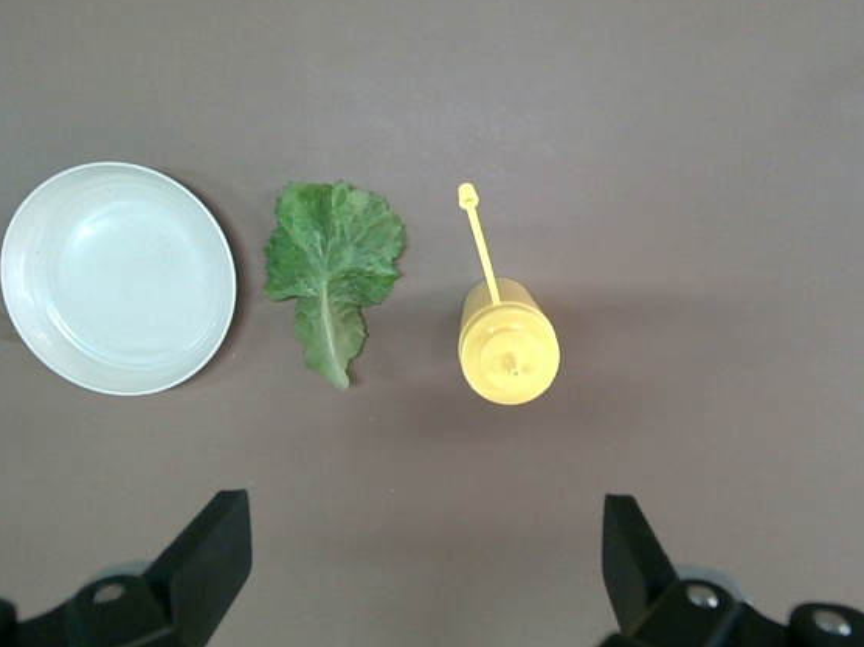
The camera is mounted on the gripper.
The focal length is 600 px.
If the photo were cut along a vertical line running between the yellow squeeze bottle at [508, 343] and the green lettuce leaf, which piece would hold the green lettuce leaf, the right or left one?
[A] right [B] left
B
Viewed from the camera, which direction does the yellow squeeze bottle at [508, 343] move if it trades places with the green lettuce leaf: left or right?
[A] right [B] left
B
